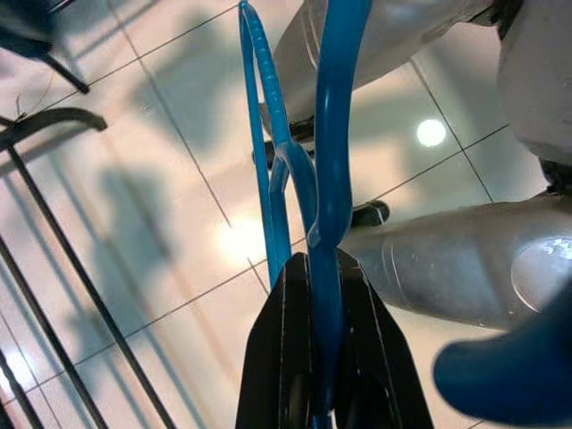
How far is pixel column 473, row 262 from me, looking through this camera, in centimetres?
The estimated depth of pixel column 473, row 262 from the camera is 23.7 centimetres.
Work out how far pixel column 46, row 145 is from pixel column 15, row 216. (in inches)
The 3D distance between pixel column 46, row 145 and pixel column 15, row 216 comes to 6.6 inches.
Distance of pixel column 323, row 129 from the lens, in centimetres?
Measured from the camera, pixel column 323, row 129 is 6.4 centimetres away.
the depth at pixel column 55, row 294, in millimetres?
Looking through the camera, pixel column 55, row 294 is about 764 millimetres away.
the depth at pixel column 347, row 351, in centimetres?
In this image, the depth of pixel column 347, row 351 is roughly 7.0 centimetres.
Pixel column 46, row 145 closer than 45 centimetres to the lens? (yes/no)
no
